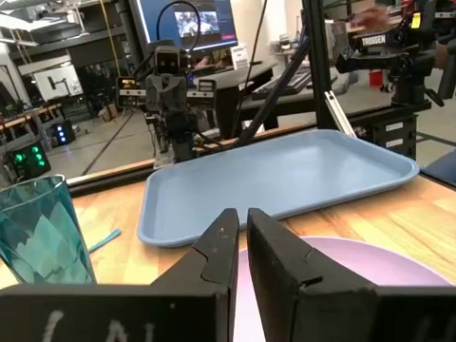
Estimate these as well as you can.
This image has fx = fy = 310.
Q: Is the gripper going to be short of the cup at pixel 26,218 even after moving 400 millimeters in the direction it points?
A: no
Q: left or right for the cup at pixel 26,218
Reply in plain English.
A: Left, as far as I can tell.
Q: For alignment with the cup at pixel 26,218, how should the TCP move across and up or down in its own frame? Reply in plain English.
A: Move 186 millimeters to the left and 82 millimeters down.
